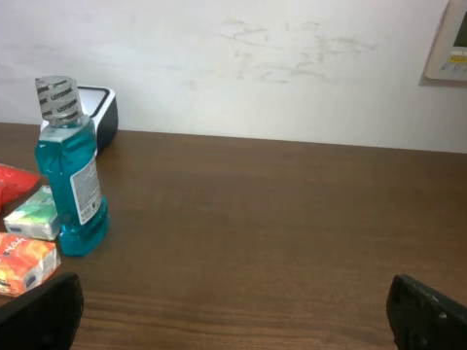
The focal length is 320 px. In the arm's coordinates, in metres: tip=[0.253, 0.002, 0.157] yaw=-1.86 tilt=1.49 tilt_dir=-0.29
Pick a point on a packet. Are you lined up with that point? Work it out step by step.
Packet: at (6, 265)
Going straight down, the gripper lands: below the image
Offset right in the image ≈ -0.191 m
Offset up in the image ≈ 0.130 m
Image right, in the arm's axes = (cos(yaw), sin(yaw)) = (cos(-1.86), sin(-1.86)) = (-0.285, -0.958)
Image up, in the arm's axes = (-sin(yaw), cos(yaw)) = (0.958, -0.285)
Move = offset right × image right + offset up × image up = -0.191 × (-0.285, -0.958) + 0.130 × (0.958, -0.285) = (0.179, 0.146) m
New position = tip + move = (0.253, 0.002) + (0.179, 0.146) = (0.432, 0.148) m
Distance to move = √(0.179² + 0.146²) = 0.231 m
Lined up (within 0.02 m)? 0.231 ≥ 0.02, so no
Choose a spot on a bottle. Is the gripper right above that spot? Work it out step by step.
Bottle: at (66, 149)
Going straight down, the gripper lands: below the image
Offset right in the image ≈ -0.144 m
Offset up in the image ≈ 0.182 m
Image right, in the arm's axes = (cos(yaw), sin(yaw)) = (cos(-1.86), sin(-1.86)) = (-0.285, -0.958)
Image up, in the arm's axes = (-sin(yaw), cos(yaw)) = (0.958, -0.285)
Move = offset right × image right + offset up × image up = -0.144 × (-0.285, -0.958) + 0.182 × (0.958, -0.285) = (0.215, 0.086) m
New position = tip + move = (0.253, 0.002) + (0.215, 0.086) = (0.468, 0.088) m
Distance to move = √(0.215² + 0.086²) = 0.232 m
Lined up (within 0.02 m)? 0.232 ≥ 0.02, so no
